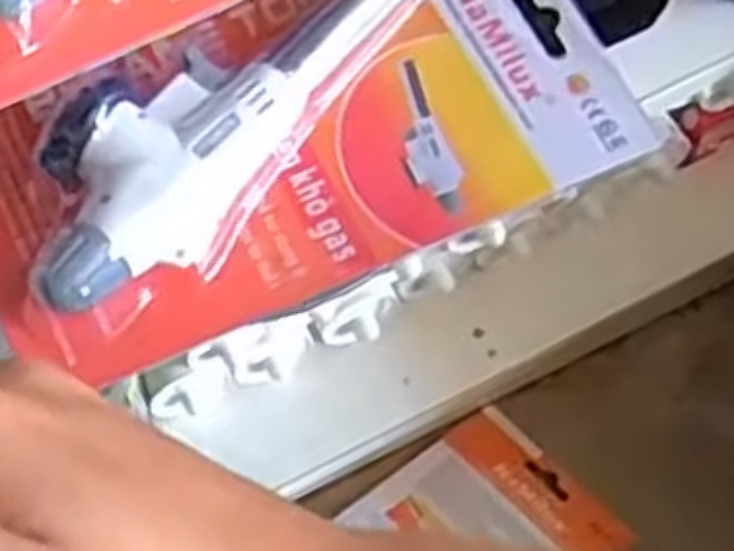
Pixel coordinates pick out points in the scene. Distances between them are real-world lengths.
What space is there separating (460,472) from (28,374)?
57.0 centimetres

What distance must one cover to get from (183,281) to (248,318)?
0.92 inches

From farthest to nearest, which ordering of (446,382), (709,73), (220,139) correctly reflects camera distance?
(446,382)
(709,73)
(220,139)

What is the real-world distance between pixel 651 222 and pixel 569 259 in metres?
0.059

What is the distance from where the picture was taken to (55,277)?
38.9 centimetres

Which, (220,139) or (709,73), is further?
(709,73)

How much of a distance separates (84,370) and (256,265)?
64 mm

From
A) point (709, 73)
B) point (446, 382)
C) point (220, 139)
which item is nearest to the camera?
point (220, 139)

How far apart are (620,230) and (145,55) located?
43.9 cm

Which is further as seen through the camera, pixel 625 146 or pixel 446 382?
pixel 446 382

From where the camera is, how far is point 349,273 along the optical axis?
42.6 cm

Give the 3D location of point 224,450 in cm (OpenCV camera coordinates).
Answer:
(-8.0, 9.8, 74.2)

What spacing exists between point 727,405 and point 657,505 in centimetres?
7.5

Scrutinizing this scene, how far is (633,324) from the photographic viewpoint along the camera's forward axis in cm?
85.0

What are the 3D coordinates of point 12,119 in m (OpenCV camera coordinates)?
(-0.119, -0.052, 0.434)

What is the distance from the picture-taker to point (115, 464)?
24.1cm

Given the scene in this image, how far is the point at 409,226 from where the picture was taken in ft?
1.414

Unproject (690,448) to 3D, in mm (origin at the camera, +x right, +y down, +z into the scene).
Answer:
(194, 105, 837)

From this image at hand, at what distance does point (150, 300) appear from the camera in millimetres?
411

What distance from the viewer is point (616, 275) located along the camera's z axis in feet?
2.710

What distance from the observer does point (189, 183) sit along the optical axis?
15.87 inches

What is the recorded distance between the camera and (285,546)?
9.43 inches
